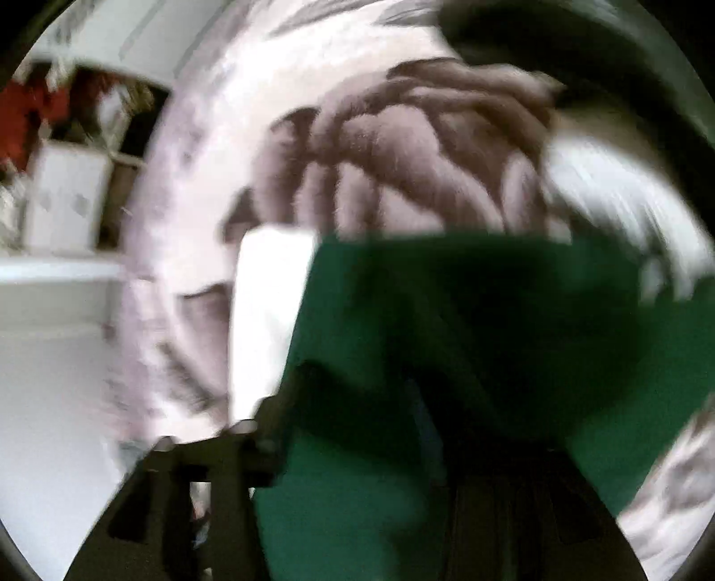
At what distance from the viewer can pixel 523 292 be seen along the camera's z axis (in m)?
0.104

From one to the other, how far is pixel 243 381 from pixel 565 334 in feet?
0.672

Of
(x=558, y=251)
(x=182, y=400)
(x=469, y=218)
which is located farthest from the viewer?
(x=182, y=400)

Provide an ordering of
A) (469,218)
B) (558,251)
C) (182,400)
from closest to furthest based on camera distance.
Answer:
(558,251) → (469,218) → (182,400)

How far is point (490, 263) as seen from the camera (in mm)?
108

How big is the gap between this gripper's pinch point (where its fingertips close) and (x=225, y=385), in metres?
0.132

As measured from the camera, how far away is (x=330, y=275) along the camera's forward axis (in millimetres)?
148

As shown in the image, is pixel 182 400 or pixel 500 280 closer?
pixel 500 280

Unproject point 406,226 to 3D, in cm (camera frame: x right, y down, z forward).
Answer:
(3.0, -4.1, 14.7)

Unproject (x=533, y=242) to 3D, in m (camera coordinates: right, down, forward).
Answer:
(0.078, -0.025, 0.098)

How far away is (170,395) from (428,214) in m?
0.319

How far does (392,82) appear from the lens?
148mm

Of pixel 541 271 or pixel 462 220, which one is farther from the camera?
pixel 462 220

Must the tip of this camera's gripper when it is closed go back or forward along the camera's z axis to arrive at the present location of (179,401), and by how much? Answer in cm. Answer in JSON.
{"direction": "forward", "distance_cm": 11.4}

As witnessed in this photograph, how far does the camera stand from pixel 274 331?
176 mm

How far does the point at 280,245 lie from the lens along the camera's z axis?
0.581 feet

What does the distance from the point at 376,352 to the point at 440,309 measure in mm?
35

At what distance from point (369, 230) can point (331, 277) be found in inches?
1.40

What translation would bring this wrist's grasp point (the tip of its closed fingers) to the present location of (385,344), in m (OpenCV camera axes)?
(0.014, -0.017, -0.006)

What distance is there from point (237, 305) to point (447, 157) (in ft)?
0.572

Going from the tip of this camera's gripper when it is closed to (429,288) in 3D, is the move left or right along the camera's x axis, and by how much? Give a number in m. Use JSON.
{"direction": "right", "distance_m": 0.033}

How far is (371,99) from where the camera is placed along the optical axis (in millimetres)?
155

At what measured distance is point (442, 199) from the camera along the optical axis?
0.469 feet

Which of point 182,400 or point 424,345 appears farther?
point 182,400

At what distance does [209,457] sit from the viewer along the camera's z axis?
5.9cm

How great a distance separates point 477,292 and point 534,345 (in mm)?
36

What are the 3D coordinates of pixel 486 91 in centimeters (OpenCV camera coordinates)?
(9.0, -13.9, 12.8)
